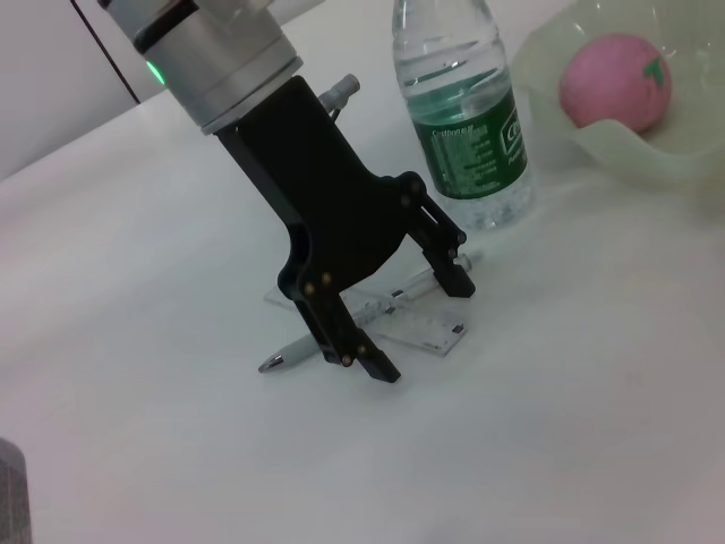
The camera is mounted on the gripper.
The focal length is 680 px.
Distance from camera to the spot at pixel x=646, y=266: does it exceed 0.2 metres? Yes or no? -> Yes
